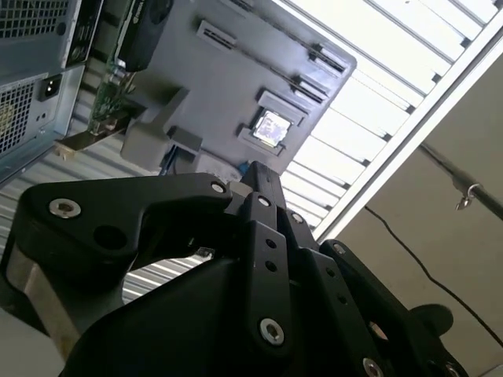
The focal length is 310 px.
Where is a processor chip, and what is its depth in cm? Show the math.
Position in the image: (271, 127)
Opposite edges: (258, 121), (284, 136)
Size in the image = sqrt((284 - 258)**2 + (136 - 121)**2) = 30 px
True size ~ 3.5 cm
Depth = focal length * true size / size in the image = 310 * 3.5 / 30 = 36.2 cm
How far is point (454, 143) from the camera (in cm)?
116.2
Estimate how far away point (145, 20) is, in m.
0.245
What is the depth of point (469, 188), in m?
0.500
